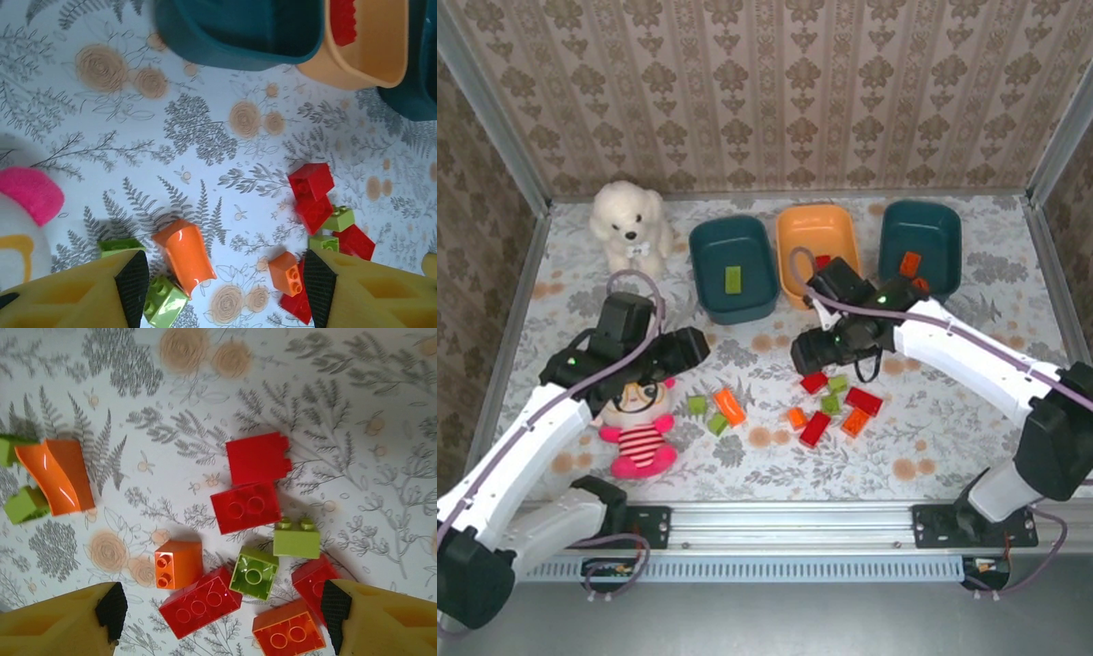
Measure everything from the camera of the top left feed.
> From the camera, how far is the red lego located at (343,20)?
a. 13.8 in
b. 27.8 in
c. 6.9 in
a
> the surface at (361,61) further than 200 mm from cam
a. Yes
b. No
a
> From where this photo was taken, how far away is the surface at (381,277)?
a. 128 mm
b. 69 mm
b
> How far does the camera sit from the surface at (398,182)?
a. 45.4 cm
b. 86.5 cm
a
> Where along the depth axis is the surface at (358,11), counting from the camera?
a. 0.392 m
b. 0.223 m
a
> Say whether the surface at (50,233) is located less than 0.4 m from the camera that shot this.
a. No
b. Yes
b
